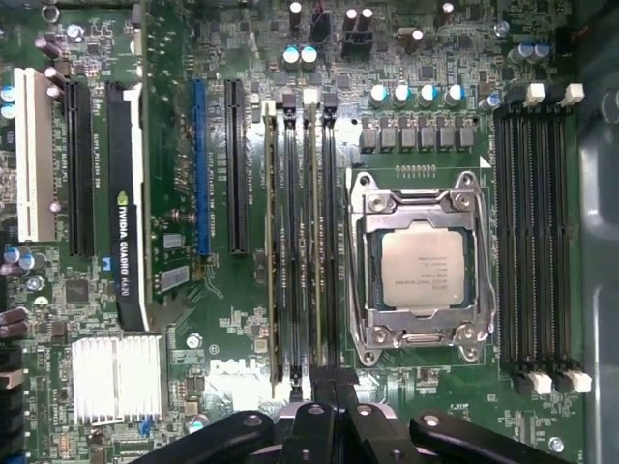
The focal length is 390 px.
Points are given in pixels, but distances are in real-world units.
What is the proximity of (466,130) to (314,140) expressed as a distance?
0.262 feet

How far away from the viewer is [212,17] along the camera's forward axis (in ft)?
0.67

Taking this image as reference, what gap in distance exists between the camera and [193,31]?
0.20 metres

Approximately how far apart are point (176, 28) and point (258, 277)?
0.12 m

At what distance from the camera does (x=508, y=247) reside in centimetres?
20.4

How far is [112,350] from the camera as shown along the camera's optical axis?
0.19 m

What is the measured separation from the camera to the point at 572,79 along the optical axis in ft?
0.68

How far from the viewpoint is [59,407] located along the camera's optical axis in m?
0.20

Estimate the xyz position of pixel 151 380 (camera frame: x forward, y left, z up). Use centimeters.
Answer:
(19.4, 8.0, -7.3)

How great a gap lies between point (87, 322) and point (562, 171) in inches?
10.47

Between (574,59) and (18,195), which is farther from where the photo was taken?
(574,59)

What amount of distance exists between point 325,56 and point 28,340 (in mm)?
218

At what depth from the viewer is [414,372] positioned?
206 mm

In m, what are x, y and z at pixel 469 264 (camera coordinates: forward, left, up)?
(0.204, -0.086, -0.014)

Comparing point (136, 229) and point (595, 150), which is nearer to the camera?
point (136, 229)

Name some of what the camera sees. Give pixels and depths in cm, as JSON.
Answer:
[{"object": "motherboard", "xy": [243, 320], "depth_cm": 20.4}, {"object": "finned heatsink", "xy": [117, 380], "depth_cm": 19.2}, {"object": "CPU socket", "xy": [421, 266], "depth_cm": 19.9}, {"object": "graphics card", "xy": [129, 214], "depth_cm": 13.3}]

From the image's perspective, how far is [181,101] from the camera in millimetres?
168

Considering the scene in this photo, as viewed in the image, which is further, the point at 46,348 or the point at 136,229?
the point at 46,348
